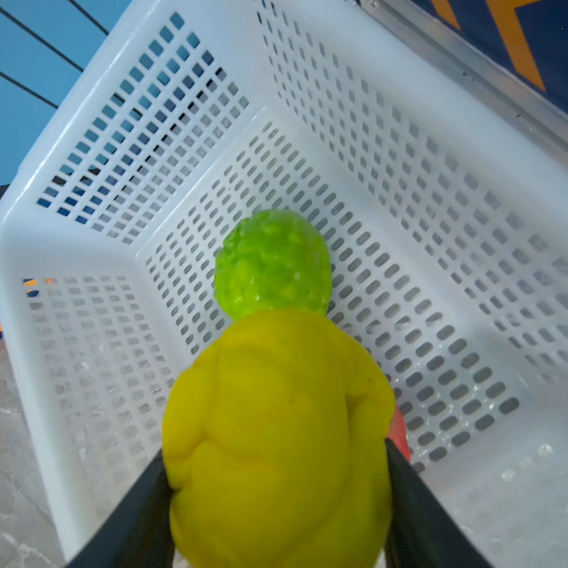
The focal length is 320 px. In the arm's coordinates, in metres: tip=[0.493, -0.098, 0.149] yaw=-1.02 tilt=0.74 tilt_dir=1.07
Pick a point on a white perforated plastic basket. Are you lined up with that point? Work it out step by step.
White perforated plastic basket: pixel (3, 235)
Going straight down, the gripper lands at: (277, 456)
Error right in the image: about -0.235 m
Error up in the image: about 0.099 m
Image right, in the arm's axes = (cos(yaw), sin(yaw)) = (cos(-1.02), sin(-1.02)) = (0.523, -0.852)
Image up, in the arm's axes = (-sin(yaw), cos(yaw)) = (0.852, 0.523)
Move = error right * image right + error up * image up = -0.235 * (0.523, -0.852) + 0.099 * (0.852, 0.523) = (-0.039, 0.252) m
Target = tip + move = (0.493, -0.098) + (-0.039, 0.252) = (0.454, 0.154) m
Length of the move = sqrt((-0.039)^2 + 0.252^2) = 0.255 m
Lined up (within 0.02 m)? 0.255 >= 0.02, so no
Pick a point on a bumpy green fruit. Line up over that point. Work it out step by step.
Bumpy green fruit: pixel (273, 260)
Going straight down, the gripper lands at: (277, 456)
Error right in the image: about -0.028 m
Error up in the image: about 0.069 m
Image right, in the arm's axes = (cos(yaw), sin(yaw)) = (cos(-1.02), sin(-1.02)) = (0.523, -0.852)
Image up, in the arm's axes = (-sin(yaw), cos(yaw)) = (0.852, 0.523)
Move = error right * image right + error up * image up = -0.028 * (0.523, -0.852) + 0.069 * (0.852, 0.523) = (0.044, 0.060) m
Target = tip + move = (0.493, -0.098) + (0.044, 0.060) = (0.537, -0.038) m
Length of the move = sqrt(0.044^2 + 0.060^2) = 0.074 m
Lined up to begin with (within 0.02 m)? 0.074 >= 0.02, so no
